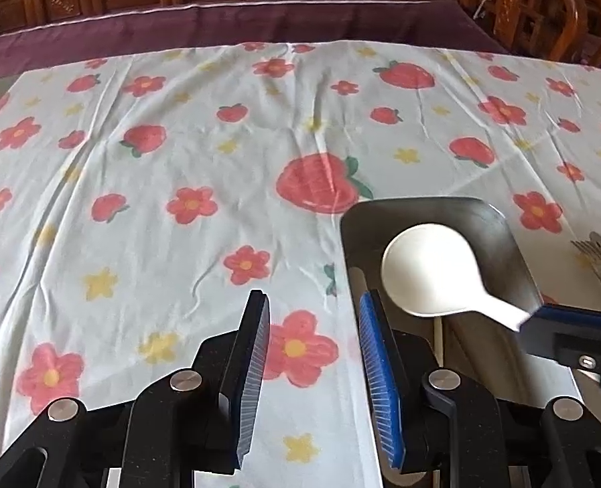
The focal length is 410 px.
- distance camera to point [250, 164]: 37.9 cm.
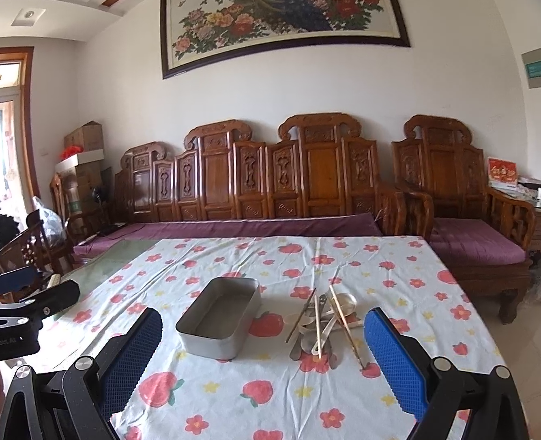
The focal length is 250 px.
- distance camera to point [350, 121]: 140.8 cm.
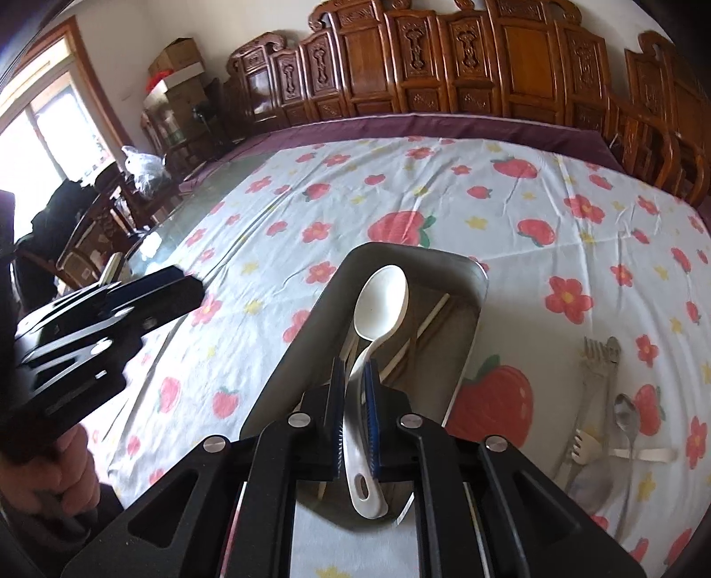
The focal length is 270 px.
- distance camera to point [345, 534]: 14.7 cm.
